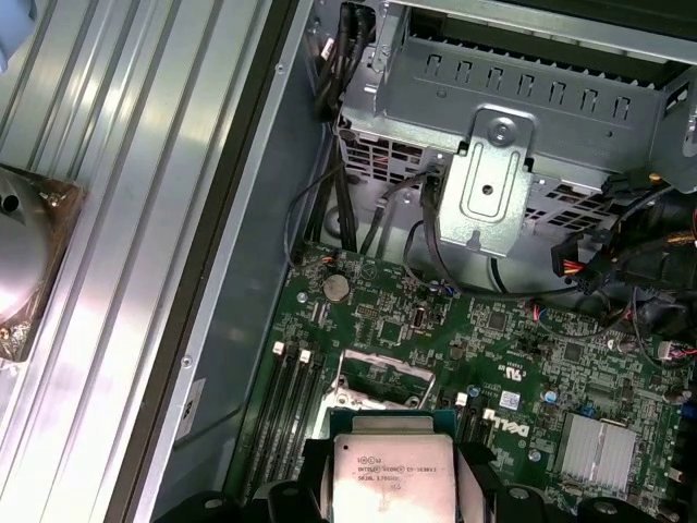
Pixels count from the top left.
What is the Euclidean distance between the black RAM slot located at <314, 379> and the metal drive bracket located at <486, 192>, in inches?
Somewhere around 7 in.
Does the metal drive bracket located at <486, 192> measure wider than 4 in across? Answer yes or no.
No
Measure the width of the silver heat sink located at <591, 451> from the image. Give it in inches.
I'd say 2 in.
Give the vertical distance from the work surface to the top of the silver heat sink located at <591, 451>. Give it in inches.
Its top is 2 in up.
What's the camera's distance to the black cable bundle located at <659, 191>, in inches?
9 in from the camera.
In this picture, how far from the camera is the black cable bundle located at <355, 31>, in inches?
9 in.
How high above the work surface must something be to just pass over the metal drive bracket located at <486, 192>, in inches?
Its top is 5 in up.
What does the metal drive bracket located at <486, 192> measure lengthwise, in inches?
Somewhere around 3 in.
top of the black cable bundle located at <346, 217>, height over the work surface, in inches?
It reaches 1 in.
